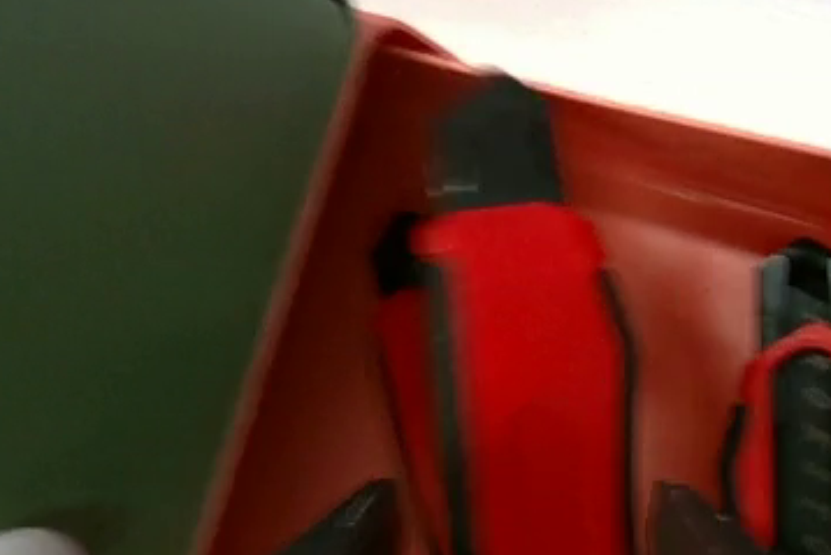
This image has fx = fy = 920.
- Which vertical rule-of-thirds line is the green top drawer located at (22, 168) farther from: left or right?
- right
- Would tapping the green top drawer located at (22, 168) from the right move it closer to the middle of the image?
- no
